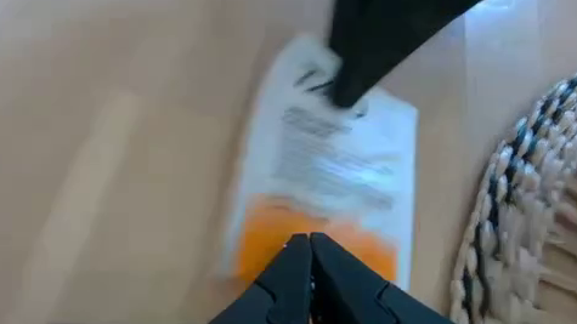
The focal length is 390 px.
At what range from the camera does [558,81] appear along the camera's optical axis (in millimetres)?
198

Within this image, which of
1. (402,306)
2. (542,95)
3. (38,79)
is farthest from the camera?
(542,95)

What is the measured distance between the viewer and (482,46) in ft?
0.638

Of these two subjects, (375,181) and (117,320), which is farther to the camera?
(375,181)

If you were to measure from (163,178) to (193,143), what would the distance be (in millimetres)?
16

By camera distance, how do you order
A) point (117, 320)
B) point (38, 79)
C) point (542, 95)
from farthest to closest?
1. point (542, 95)
2. point (38, 79)
3. point (117, 320)

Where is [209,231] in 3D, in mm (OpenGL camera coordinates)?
(-24, -21, -117)

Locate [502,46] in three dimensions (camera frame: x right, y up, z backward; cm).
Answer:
(10.4, 5.6, -19.9)

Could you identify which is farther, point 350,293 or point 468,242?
point 468,242

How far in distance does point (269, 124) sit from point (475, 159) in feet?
0.279

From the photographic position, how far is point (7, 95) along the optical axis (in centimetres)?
11.8

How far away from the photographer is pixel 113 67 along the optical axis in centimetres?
13.3

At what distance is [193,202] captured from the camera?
0.120 meters

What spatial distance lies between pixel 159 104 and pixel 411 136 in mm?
95

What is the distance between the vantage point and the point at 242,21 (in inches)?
6.25

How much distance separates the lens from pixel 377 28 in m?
0.118

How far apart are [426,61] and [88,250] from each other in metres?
0.154

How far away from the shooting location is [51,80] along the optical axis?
0.124 m

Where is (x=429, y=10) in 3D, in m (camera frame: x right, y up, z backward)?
(0.040, 0.043, -0.115)

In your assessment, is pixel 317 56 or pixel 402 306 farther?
pixel 317 56

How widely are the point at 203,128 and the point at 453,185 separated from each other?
0.096 meters

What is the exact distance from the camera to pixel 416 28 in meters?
0.118
